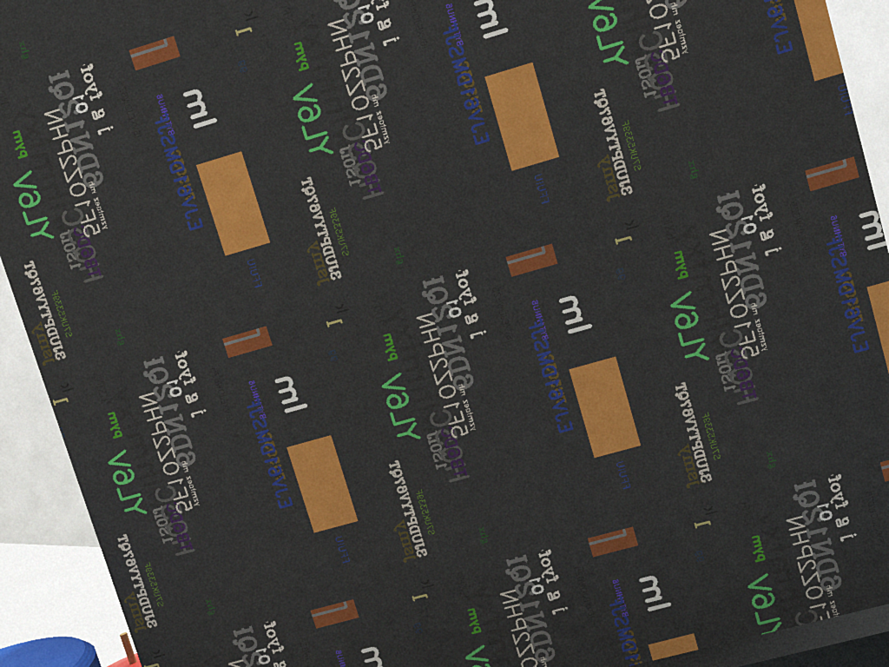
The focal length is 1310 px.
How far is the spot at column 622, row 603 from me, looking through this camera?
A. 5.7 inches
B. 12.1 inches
B
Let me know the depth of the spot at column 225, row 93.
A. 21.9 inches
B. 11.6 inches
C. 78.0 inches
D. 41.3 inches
B
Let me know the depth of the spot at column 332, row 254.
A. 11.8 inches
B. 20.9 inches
A
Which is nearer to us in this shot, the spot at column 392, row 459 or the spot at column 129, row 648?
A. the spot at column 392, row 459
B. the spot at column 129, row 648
A
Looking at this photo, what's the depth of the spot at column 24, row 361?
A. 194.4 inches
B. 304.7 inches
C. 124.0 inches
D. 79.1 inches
C
